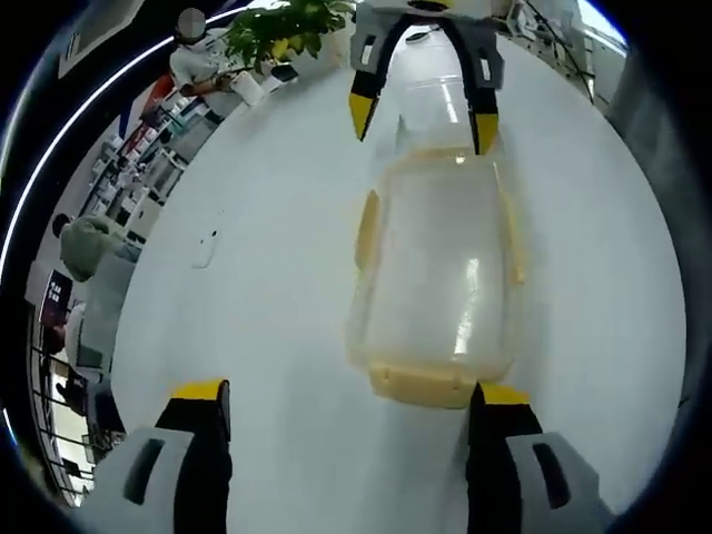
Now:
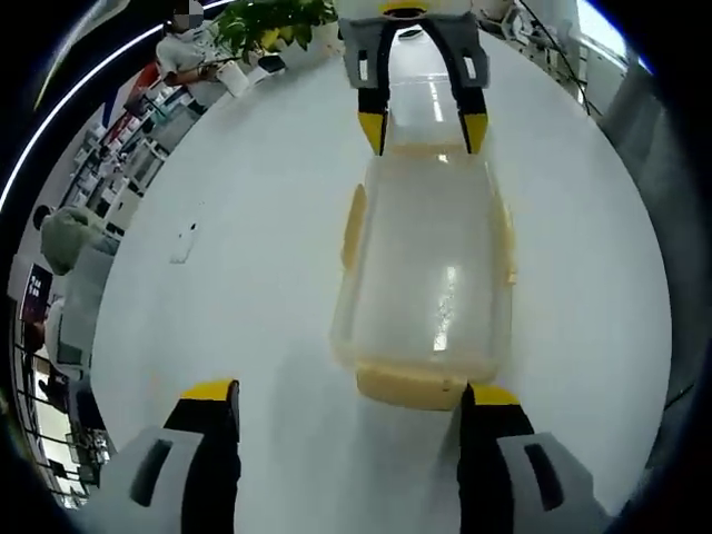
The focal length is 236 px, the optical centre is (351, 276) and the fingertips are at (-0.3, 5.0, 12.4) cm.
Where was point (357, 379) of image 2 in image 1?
[371, 381]
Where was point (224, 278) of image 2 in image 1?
[243, 283]
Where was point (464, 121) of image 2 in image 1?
[475, 121]
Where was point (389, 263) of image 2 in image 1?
[403, 266]
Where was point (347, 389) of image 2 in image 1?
[361, 391]
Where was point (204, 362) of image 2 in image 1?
[219, 367]
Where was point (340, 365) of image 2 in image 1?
[355, 367]
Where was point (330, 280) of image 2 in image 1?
[345, 284]
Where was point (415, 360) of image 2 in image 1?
[427, 360]
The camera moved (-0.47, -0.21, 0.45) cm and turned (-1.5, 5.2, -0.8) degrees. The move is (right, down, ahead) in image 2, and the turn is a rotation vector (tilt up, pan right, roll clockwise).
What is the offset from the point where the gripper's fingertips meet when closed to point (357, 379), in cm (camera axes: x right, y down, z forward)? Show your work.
Match in image 1: (371, 381)
Lens distortion: small
With the camera's turn undone = (371, 381) rotated by (1.5, -5.2, 0.8) degrees = (348, 373)
Shift in x = 348 - 357 = -9 px, too small to triangulate
Estimated depth ≈ 13.2 cm
Right of the camera ≈ 0.4 cm
Down from the camera ≈ 6.2 cm
Offset = (right, down, depth) - fingertips = (0.4, 6.2, 13.2) - (-0.3, 5.0, 12.4) = (0.7, 1.2, 0.8) cm
Between the fingers? maybe
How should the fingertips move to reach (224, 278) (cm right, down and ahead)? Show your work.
Match in image 1: (243, 283)
Lens distortion: small
With the camera's turn undone = (243, 283) rotated by (1.5, -5.2, 0.8) degrees = (216, 275)
Shift in x = 216 - 224 = -8 px, too small to triangulate
Estimated depth ≈ 21.3 cm
Right of the camera ≈ -12.8 cm
Down from the camera ≈ 0.2 cm
Offset = (right, down, depth) - fingertips = (-12.8, 0.2, 21.3) - (-0.3, 5.0, 12.4) = (-12.5, -4.8, 8.9) cm
Between the fingers? no
